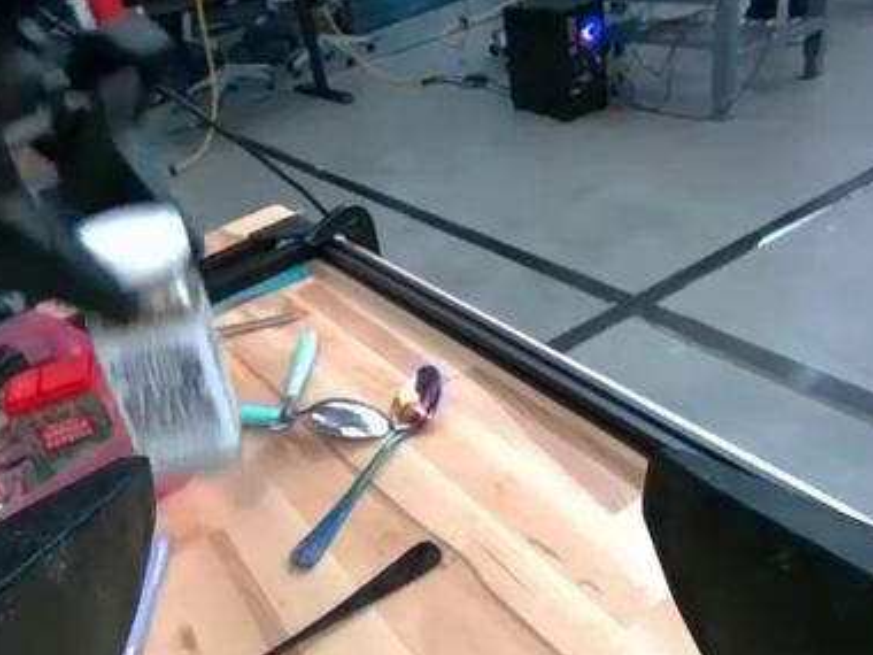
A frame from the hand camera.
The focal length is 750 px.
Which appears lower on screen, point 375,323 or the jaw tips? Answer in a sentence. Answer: The jaw tips are lower in the 2D image.
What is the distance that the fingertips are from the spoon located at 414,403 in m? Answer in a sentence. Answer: The gap from the gripper tips to the spoon located at 414,403 is around 0.406 m.
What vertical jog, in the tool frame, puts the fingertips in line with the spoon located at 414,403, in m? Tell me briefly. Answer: It's 0.147 m down.
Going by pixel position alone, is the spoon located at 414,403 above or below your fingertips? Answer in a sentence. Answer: The spoon located at 414,403 appears above the fingertips in the frame.
